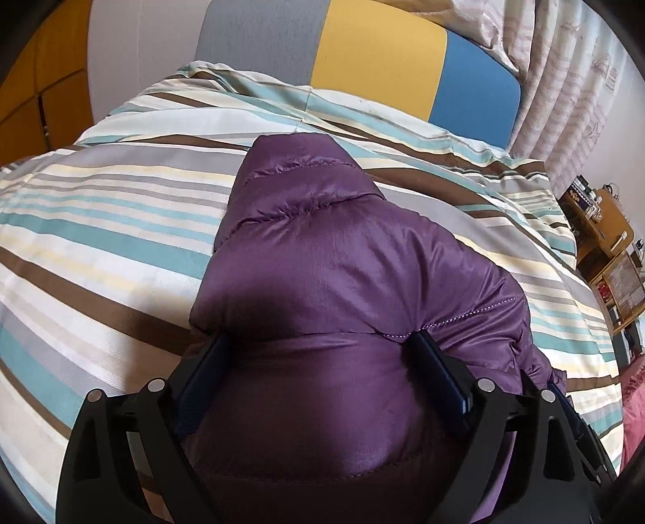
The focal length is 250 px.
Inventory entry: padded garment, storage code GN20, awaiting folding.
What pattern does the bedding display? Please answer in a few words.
Multicoloured wavy stripes
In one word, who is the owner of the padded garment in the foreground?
Unknown
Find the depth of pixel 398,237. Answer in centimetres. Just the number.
10
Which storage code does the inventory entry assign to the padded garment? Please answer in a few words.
Storage code GN20
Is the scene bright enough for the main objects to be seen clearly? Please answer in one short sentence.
Yes, the scene is well lit and the main objects are clearly visible.
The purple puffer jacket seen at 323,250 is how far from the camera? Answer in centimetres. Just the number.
10
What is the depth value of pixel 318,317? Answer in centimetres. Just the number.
10
